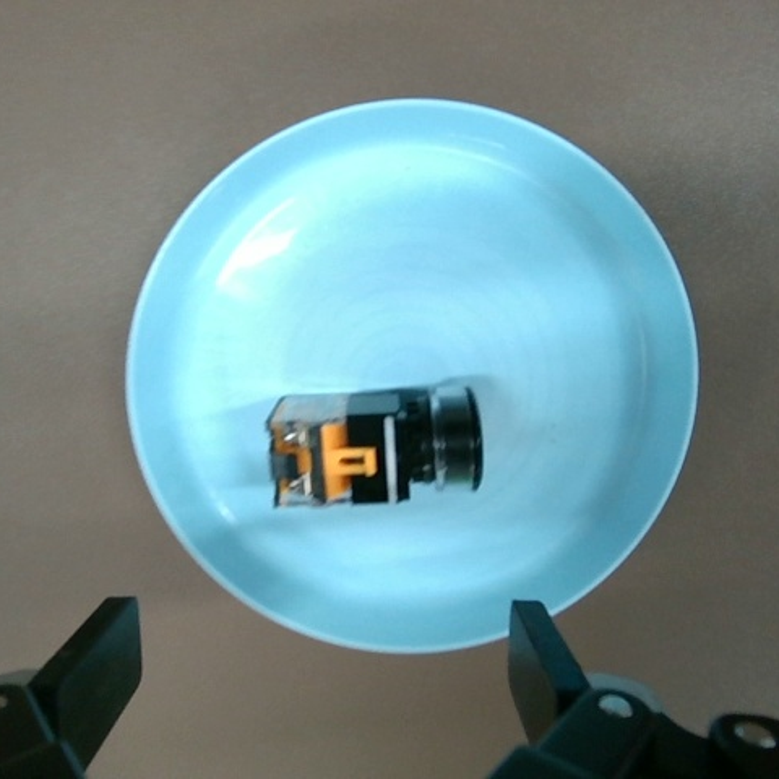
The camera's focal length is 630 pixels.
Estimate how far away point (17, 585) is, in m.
0.251
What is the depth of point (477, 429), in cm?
19.8
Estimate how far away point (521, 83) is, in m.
0.200
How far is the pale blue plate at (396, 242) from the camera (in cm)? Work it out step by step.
Actual size ≈ 18.5 cm
Edge pixels: (127, 376), (697, 376)
Apparent size = 697 - 127 = 570 px
Distance from the camera = focal length * actual size / apparent size = 630 * 18.5 / 570 = 20.4 cm
